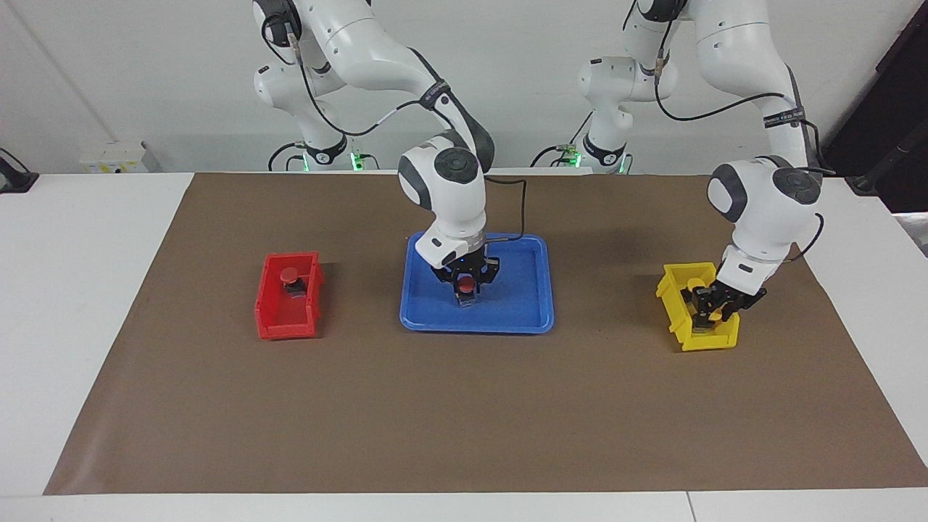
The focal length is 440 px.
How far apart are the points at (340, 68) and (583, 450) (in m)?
0.804
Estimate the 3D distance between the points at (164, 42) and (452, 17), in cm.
99.3
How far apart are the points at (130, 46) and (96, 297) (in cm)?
104.7
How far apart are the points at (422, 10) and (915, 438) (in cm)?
167.1
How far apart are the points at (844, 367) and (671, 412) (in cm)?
41.1
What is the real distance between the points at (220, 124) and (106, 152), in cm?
50.2
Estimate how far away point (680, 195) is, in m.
1.210
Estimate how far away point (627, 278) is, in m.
1.050
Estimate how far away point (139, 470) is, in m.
0.796
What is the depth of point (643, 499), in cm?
77.8
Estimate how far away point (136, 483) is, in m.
0.783
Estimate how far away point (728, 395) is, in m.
0.892
